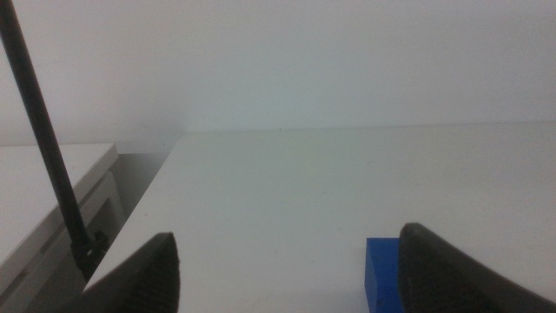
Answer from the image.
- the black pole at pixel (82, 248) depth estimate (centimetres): 48.2
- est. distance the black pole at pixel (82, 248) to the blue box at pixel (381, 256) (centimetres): 37.4
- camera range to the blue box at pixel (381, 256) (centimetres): 28.3
